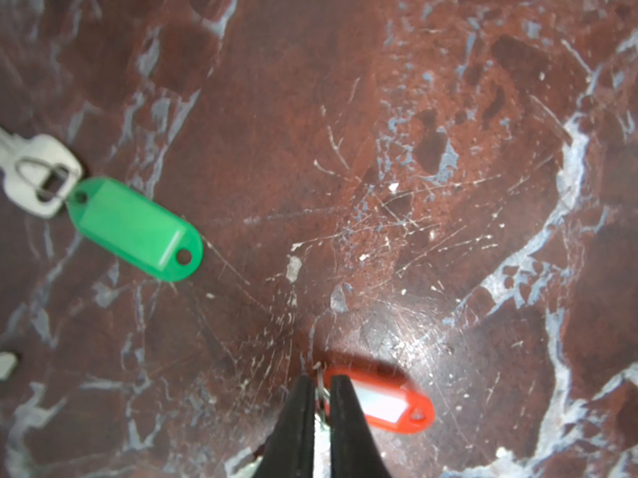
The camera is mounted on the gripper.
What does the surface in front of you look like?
It is a reddish-brown, marble-like surface with pale veins and scratches.
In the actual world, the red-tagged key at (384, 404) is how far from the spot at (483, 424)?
5.2 cm
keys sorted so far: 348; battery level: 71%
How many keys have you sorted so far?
I have sorted 348 keys so far.
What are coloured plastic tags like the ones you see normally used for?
They are normally attached to keys to label them and tell them apart.
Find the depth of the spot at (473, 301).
11.6 cm
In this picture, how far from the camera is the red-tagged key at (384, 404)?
10.3 cm
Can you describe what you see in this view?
Two plastic key tags, one green and one red, lie on a veined stone-like surface. A metal key head is beside the green tag, and dark gripper fingertips reach in at the bottom near the red tag. A small pale object is partly visible at the left edge.
